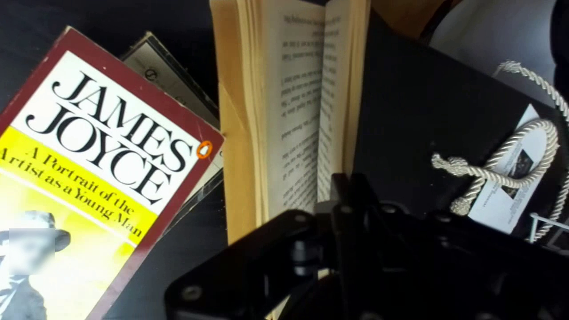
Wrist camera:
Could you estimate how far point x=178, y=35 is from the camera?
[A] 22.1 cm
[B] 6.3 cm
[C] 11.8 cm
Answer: A
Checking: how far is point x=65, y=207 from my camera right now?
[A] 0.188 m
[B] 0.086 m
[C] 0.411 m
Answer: A
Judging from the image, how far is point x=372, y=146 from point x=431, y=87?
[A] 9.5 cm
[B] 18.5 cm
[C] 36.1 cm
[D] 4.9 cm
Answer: A
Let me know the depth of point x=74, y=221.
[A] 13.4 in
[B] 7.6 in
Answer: B
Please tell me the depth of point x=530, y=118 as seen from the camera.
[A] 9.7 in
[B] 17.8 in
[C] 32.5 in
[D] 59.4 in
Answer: B
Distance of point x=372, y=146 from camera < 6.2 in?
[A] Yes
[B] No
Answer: B
